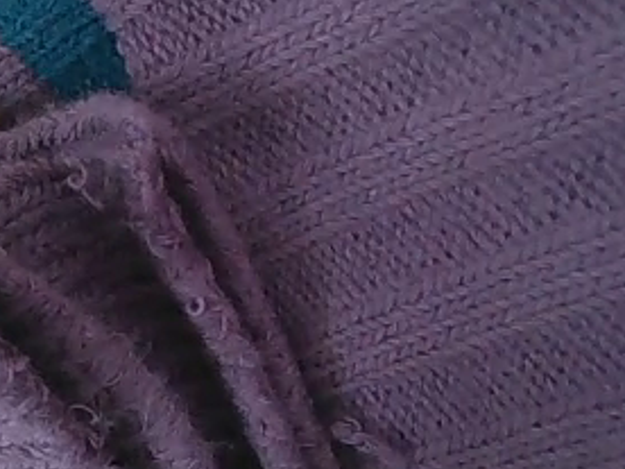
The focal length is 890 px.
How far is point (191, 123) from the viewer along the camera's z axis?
0.268 feet

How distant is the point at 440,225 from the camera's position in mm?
77

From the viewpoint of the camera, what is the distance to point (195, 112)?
0.267 ft

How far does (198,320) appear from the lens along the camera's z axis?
0.259 feet

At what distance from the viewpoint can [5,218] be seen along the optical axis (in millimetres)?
77

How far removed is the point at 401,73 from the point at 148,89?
2.3 centimetres

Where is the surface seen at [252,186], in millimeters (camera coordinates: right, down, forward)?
(-6, -4, 81)

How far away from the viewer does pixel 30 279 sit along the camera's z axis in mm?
75

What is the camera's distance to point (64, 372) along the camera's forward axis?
0.076 meters

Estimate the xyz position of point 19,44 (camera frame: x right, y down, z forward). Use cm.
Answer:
(-2.8, -1.8, 8.3)

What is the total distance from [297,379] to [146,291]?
0.63 inches

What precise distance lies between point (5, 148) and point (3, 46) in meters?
0.012

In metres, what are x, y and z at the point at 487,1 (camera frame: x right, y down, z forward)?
(0.013, -0.018, 0.073)

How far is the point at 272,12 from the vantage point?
0.078 m

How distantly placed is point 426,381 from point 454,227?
0.014 meters

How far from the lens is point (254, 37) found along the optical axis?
0.078m
